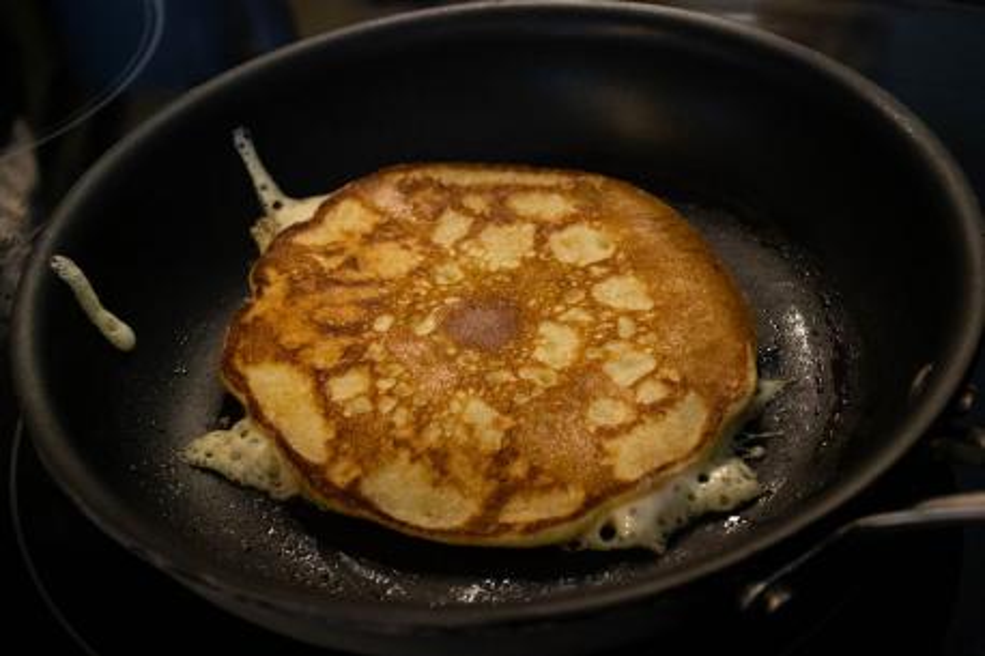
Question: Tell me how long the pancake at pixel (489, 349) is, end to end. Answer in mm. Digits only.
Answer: 140

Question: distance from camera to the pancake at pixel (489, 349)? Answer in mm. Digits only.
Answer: 424

